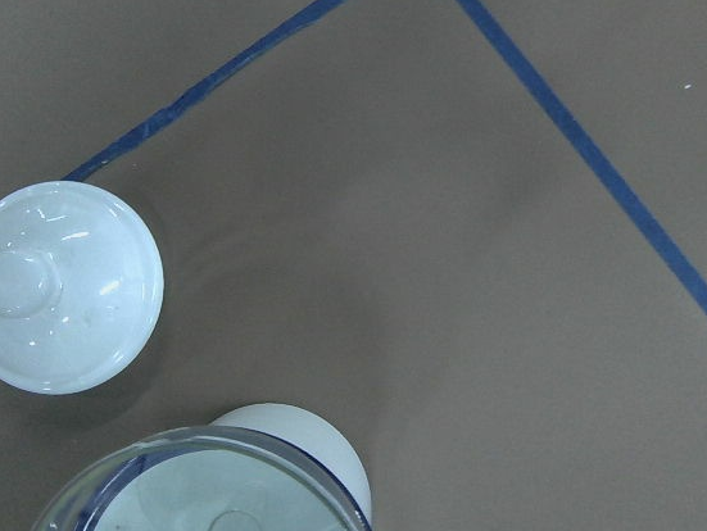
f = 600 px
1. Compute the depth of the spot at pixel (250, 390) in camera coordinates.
It's about 300 mm away.
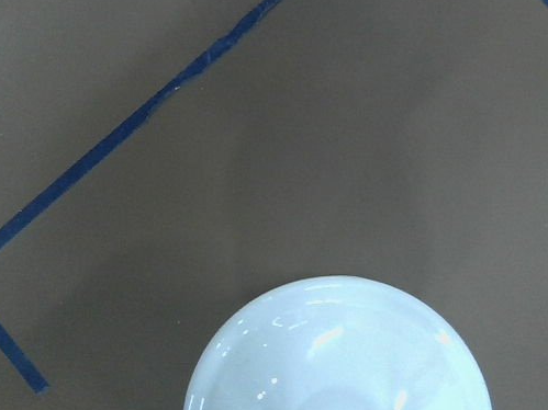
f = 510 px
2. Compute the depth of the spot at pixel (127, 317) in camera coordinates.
It's about 323 mm away.
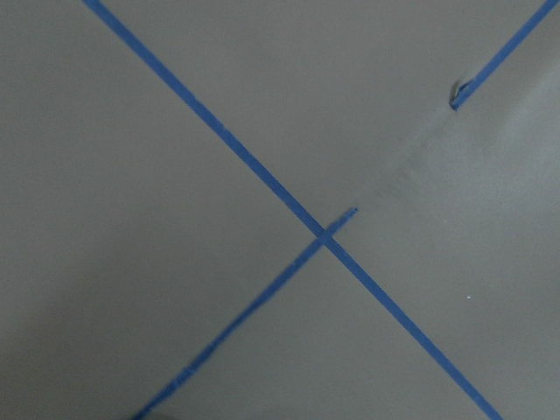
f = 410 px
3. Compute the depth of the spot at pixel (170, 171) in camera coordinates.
It's about 340 mm away.
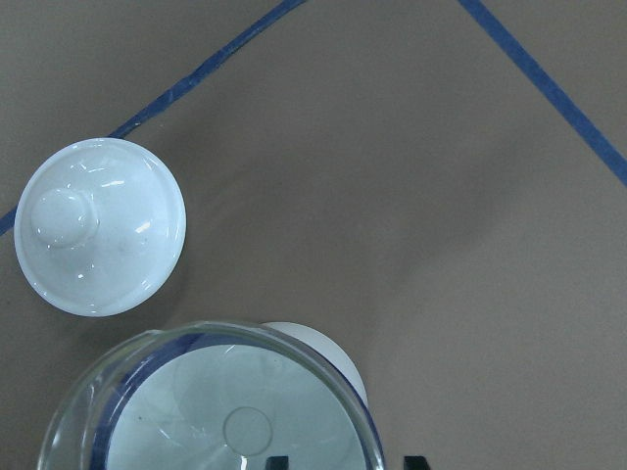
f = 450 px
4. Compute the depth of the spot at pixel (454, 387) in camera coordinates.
It's about 248 mm away.
